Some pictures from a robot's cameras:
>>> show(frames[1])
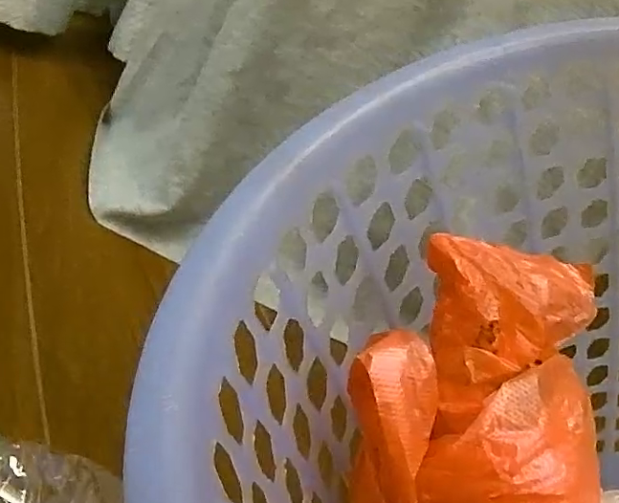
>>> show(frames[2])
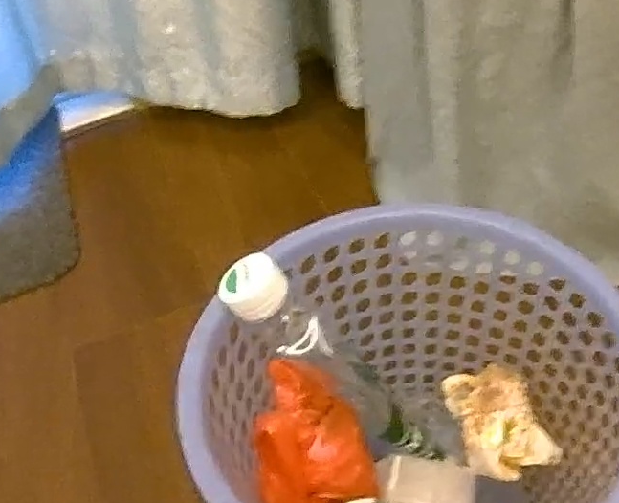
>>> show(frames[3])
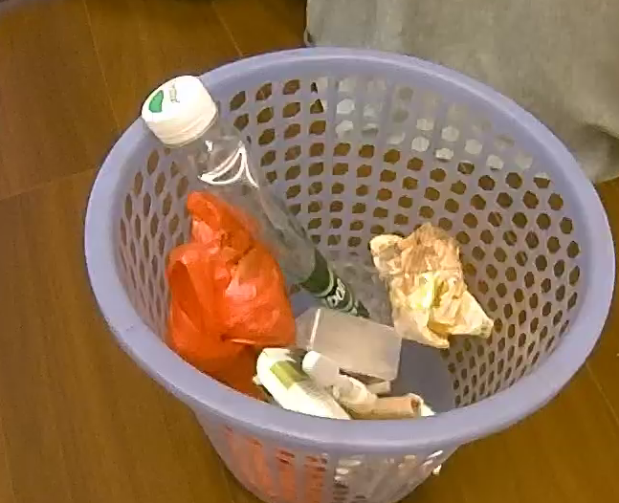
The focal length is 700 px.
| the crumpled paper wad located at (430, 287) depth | 15.7 in |
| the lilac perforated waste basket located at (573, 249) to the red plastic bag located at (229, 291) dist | 6.7 in |
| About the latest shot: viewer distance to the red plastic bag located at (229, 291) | 13.4 in |
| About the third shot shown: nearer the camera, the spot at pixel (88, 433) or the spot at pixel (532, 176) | the spot at pixel (532, 176) |
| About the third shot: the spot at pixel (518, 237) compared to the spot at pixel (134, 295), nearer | the spot at pixel (134, 295) |
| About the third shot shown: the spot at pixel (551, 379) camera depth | 10.3 in |
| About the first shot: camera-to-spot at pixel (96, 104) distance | 21.5 in |
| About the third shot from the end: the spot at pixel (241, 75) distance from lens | 15.2 in |
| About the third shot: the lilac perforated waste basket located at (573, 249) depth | 13.0 in |
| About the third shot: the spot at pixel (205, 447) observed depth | 17.3 in |
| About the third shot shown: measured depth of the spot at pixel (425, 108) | 15.5 in |
